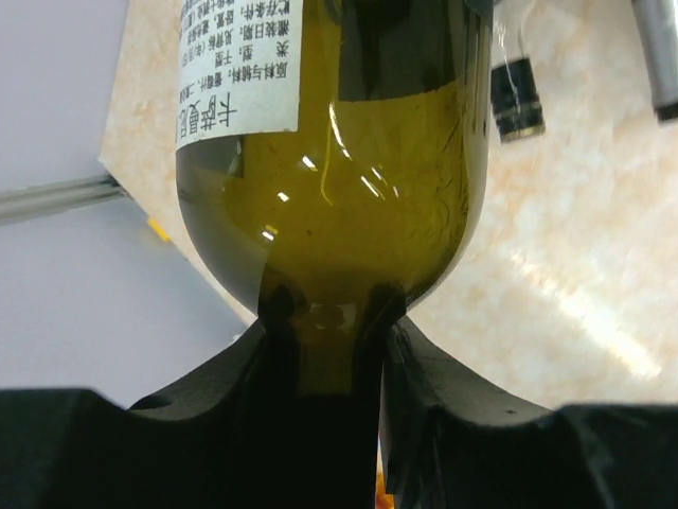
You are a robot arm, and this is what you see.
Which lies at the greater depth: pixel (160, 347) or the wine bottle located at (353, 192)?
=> pixel (160, 347)
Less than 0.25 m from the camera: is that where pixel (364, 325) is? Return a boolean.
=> true
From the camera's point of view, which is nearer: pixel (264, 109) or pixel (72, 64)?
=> pixel (264, 109)
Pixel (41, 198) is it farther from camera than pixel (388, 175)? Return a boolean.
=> true
